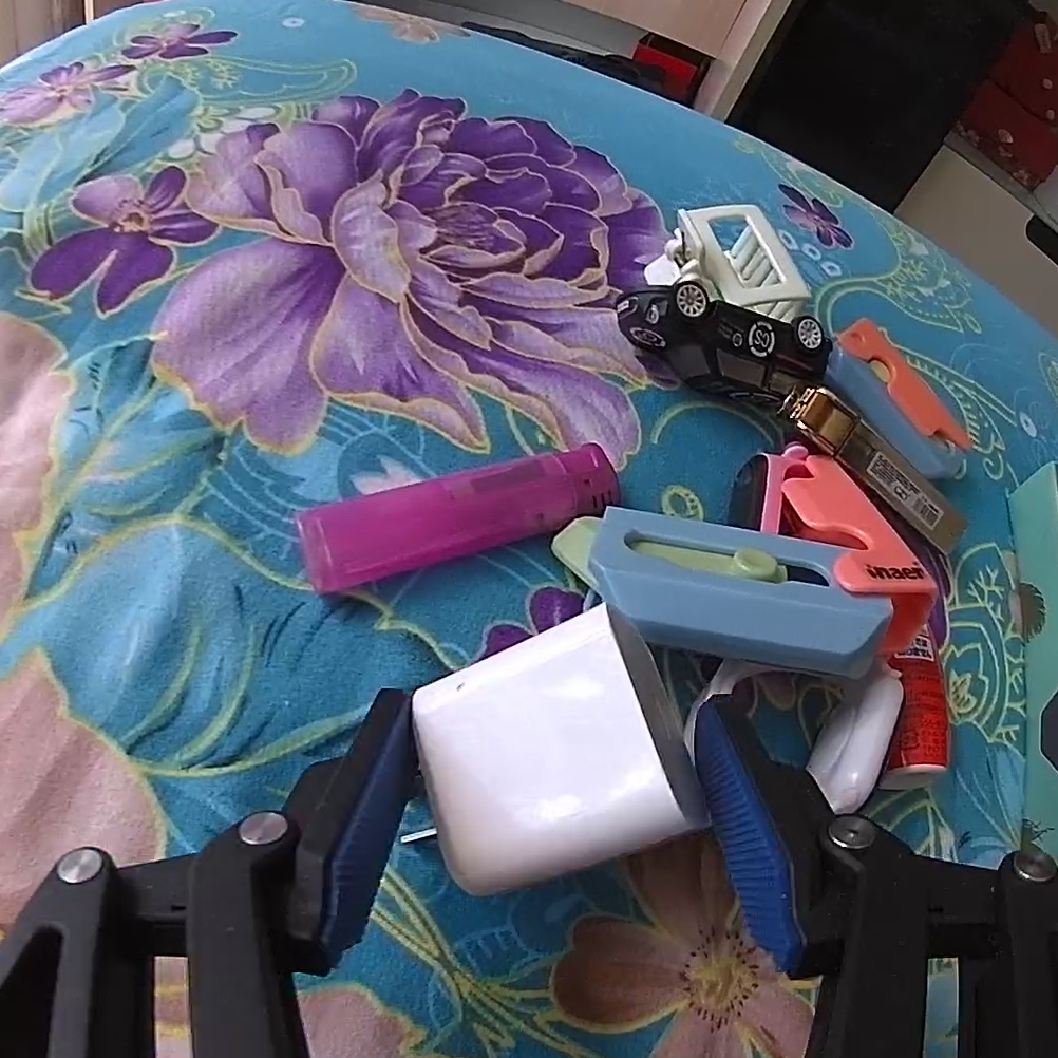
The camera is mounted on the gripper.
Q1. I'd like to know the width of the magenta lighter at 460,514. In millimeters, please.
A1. I'd estimate 20 mm.

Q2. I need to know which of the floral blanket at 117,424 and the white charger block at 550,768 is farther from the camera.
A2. The floral blanket is further away.

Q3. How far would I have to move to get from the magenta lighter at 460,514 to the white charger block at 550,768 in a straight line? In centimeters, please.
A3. About 7.1 cm.

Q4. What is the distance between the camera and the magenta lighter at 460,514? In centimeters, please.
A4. It's roughly 15.1 cm from the lens.

